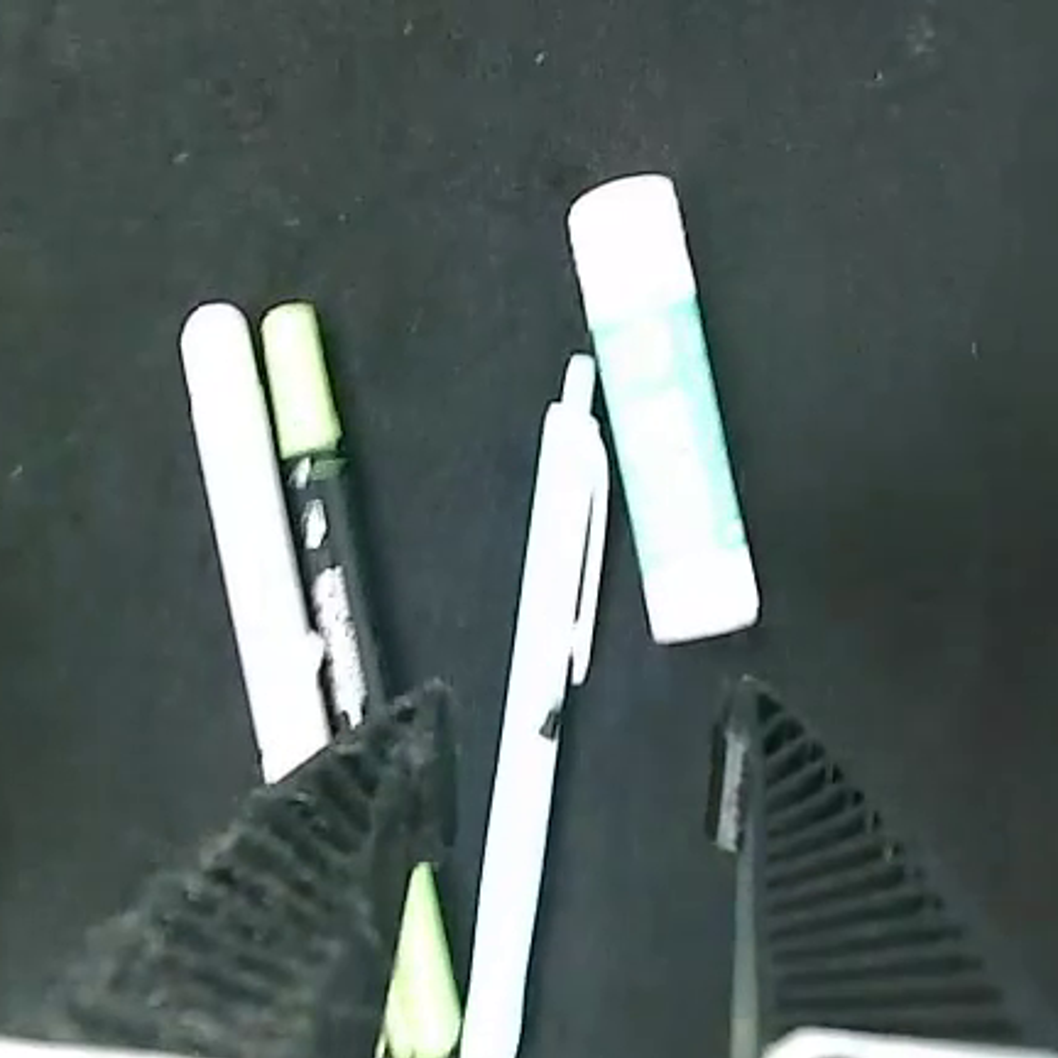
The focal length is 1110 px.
1. Determine the distance from the glue stick at [660, 444] to the white pen at [544, 664]. Measure in millimeters. Answer in a sentence.
It comes to 48 mm.
